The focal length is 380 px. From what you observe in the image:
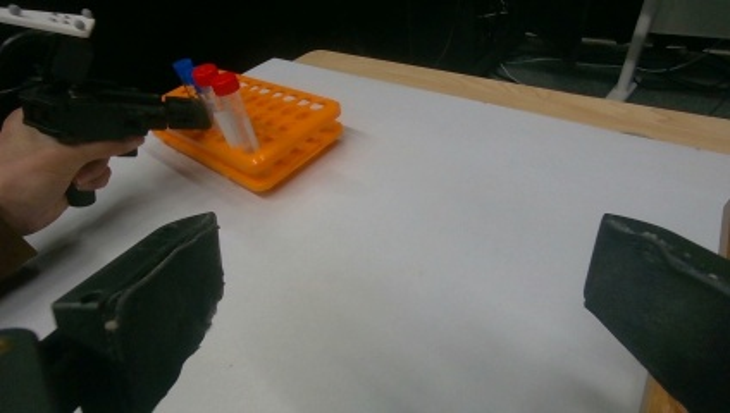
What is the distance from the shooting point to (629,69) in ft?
4.60

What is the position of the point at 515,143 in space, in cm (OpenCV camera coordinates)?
(14.9, -6.2, 36.9)

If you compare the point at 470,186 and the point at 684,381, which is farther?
the point at 470,186

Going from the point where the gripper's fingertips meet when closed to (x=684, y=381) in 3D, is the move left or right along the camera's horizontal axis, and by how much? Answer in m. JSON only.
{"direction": "right", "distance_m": 0.048}

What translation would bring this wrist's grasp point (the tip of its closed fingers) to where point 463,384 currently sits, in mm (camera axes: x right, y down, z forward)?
(48, 95, 100)

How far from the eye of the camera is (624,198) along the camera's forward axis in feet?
0.97

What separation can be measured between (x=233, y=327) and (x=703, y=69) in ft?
6.73

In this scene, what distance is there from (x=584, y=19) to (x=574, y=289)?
1532 mm

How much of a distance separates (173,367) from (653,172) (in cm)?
37.3

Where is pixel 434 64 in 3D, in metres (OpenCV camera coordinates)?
(0.299, -0.602, 1.588)

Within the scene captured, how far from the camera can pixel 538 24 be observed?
5.794ft

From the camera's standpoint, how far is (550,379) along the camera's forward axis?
8.16 inches

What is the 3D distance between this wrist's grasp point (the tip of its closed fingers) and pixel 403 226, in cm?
20.0

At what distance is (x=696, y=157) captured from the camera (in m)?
0.32

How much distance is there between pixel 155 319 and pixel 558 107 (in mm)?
479

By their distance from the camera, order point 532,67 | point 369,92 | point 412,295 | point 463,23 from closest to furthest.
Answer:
point 412,295
point 369,92
point 463,23
point 532,67

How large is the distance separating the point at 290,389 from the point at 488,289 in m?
0.14

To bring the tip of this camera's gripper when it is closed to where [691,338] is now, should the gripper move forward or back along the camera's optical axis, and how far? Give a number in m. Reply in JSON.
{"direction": "back", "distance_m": 0.048}

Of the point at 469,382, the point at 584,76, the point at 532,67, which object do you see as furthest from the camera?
the point at 532,67

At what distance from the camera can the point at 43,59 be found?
276 millimetres

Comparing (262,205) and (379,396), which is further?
(262,205)

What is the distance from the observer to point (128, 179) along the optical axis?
432 millimetres

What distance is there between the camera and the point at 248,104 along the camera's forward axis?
423mm

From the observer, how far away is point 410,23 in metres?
1.52

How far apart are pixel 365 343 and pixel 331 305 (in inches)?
1.55

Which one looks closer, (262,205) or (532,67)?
(262,205)

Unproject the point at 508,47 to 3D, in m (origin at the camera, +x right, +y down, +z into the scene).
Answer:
(0.727, -0.800, 1.875)
